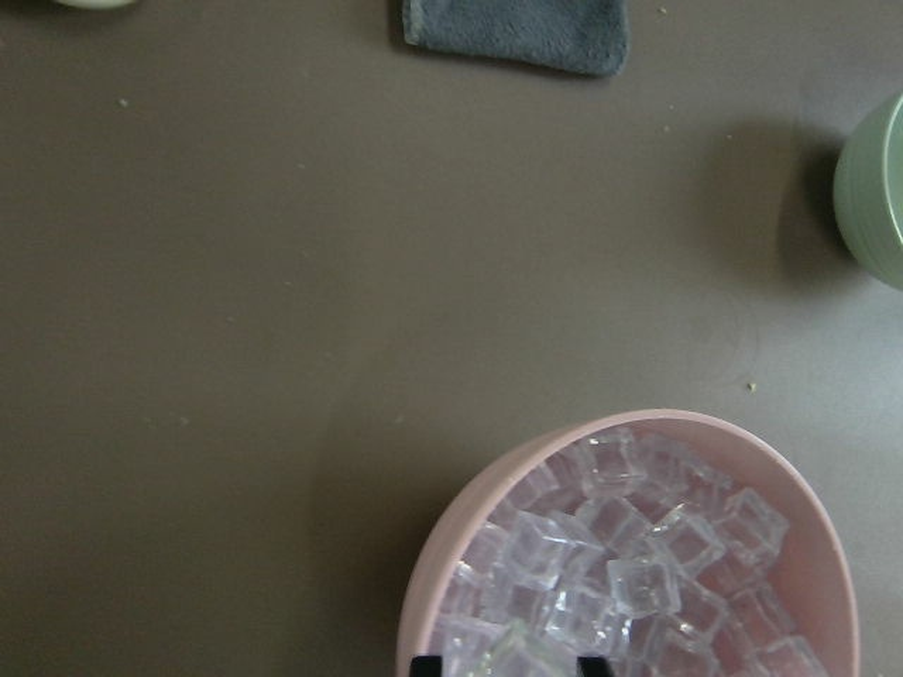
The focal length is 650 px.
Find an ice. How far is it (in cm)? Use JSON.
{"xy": [751, 528], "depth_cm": 27.9}
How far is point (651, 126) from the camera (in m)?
0.368
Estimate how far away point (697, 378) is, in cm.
37.2
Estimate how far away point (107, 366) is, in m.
0.265
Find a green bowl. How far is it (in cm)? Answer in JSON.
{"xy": [869, 168], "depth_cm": 36.2}
